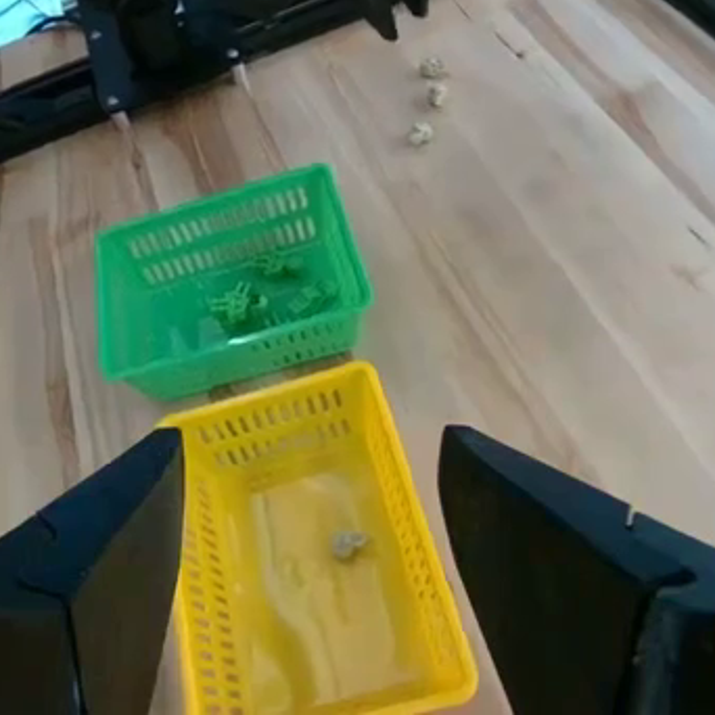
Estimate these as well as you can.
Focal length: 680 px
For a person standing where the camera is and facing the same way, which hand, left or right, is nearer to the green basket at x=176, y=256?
left
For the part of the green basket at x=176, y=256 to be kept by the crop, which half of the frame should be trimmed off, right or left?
right
